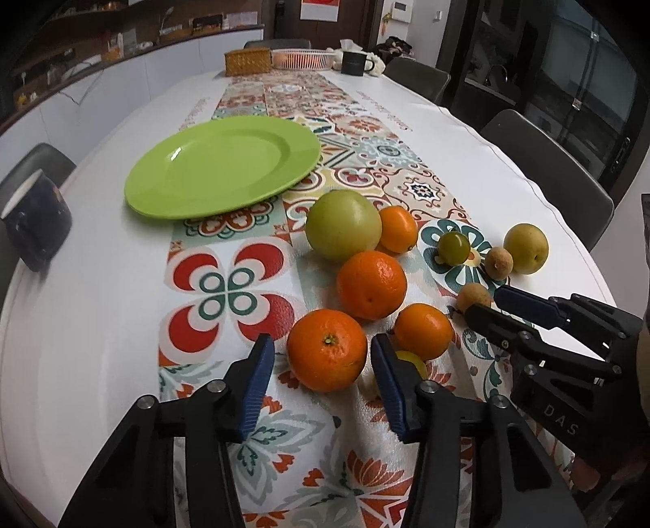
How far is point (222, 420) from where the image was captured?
6.1 centimetres

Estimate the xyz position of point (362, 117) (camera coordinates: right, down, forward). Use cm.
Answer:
(7.0, -27.6, 36.6)

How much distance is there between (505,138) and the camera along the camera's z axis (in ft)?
1.26

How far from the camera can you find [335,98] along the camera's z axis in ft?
1.40

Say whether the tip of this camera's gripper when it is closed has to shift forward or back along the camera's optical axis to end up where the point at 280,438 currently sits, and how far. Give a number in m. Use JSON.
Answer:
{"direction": "back", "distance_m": 0.022}

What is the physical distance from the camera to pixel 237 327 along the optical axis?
14.3 centimetres

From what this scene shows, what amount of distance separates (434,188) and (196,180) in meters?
0.26

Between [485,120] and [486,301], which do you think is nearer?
[486,301]

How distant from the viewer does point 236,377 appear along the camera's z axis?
8.1 cm

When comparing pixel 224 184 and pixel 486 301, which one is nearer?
pixel 486 301

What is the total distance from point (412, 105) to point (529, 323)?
0.57 metres

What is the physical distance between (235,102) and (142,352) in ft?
1.58

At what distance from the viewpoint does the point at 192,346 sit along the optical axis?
0.13m

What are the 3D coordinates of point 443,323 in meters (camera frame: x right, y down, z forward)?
(0.067, 0.026, 0.125)

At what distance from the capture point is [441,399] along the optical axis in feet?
0.21

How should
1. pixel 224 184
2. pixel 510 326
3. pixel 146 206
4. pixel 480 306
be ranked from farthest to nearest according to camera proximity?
pixel 224 184, pixel 146 206, pixel 480 306, pixel 510 326

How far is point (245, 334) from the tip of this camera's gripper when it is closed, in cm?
4.6

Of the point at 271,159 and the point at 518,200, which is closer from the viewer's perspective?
the point at 271,159

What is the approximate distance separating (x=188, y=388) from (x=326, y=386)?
0.264ft

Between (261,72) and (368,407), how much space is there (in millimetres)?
938

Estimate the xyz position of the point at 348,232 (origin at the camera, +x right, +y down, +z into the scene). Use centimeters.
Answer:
(1.5, -2.6, 14.4)

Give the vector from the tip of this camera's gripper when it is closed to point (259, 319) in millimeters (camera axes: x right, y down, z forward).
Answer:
(-38, -9, 17)

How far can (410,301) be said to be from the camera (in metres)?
0.16

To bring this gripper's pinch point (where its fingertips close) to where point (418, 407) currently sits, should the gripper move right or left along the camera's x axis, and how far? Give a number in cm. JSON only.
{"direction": "right", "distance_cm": 3.1}

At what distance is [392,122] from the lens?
0.37 m

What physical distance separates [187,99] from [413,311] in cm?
67.3

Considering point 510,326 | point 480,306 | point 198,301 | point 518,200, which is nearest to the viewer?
point 510,326
